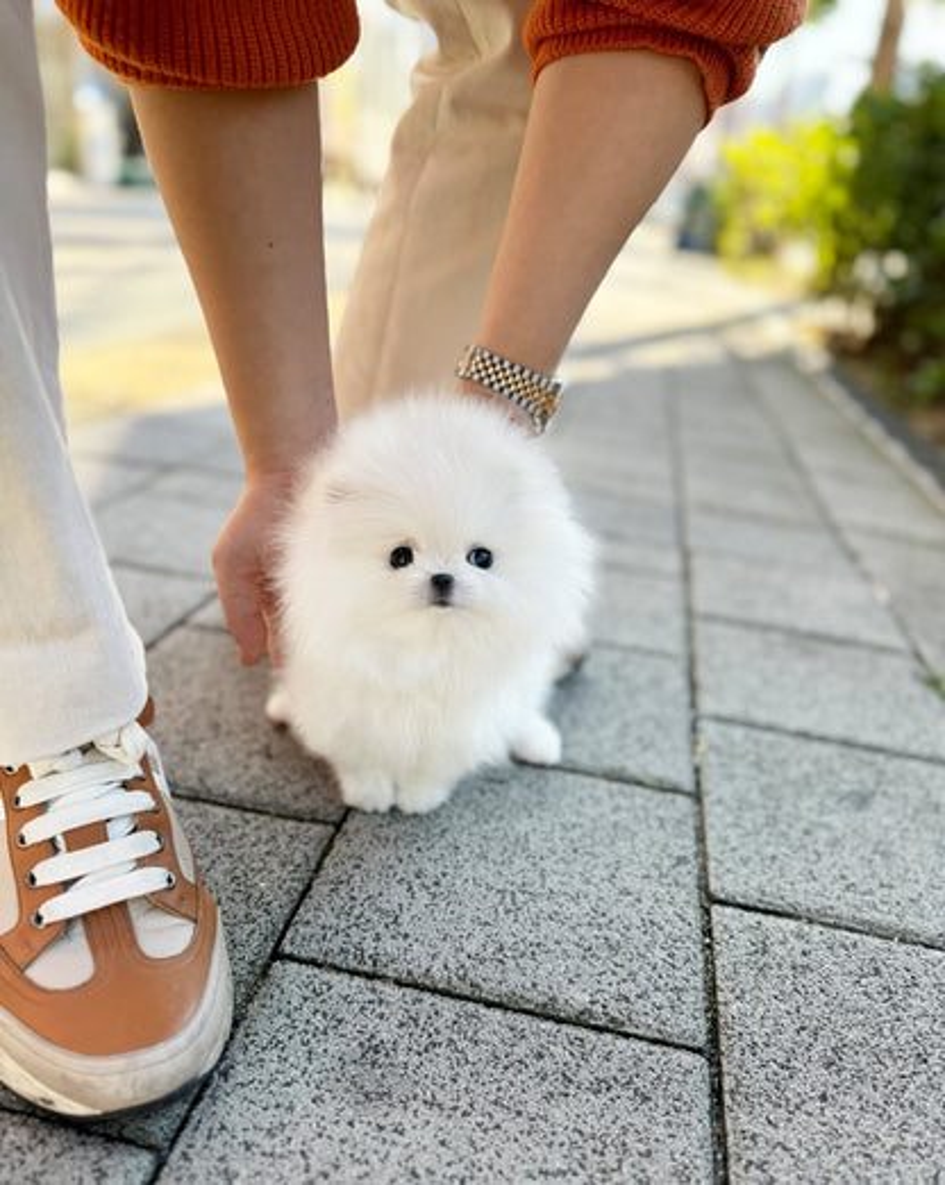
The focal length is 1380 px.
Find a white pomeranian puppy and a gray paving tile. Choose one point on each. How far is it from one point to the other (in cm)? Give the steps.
White pomeranian puppy: at (425, 602), depth ≈ 68.2 cm
Gray paving tile: at (525, 902), depth ≈ 70.0 cm
Offset in the image plane ≈ 16.0 cm
Depth offset = 70.0 - 68.2 = 1.8 cm
Distance = √(offset in the image plane² + depth offset²) = √(16.0² + 1.8²) = 16.1 cm
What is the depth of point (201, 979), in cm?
59.7
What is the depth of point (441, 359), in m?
0.850
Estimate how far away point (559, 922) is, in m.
0.689
